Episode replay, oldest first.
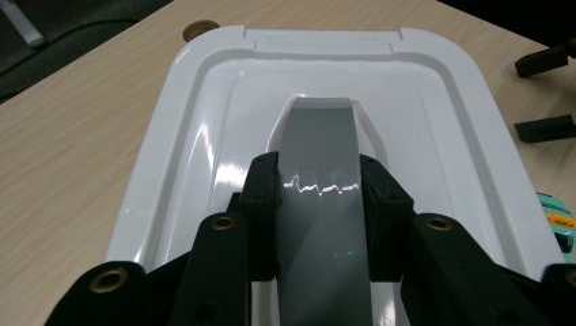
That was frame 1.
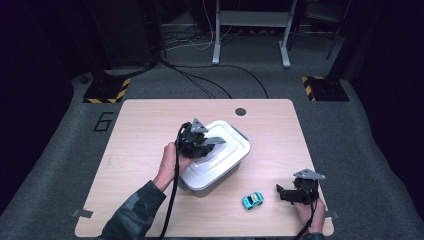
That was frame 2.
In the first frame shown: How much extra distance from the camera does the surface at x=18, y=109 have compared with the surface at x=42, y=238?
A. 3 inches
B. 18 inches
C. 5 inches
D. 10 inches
A. 3 inches
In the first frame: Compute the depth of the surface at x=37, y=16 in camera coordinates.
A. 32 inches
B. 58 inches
B. 58 inches
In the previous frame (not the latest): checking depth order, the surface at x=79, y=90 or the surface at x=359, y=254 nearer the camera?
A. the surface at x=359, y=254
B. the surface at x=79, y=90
A. the surface at x=359, y=254
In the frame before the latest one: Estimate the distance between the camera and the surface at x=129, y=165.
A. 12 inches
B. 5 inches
A. 12 inches
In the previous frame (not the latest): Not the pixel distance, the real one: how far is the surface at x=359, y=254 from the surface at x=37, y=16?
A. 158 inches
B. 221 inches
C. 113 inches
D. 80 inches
D. 80 inches
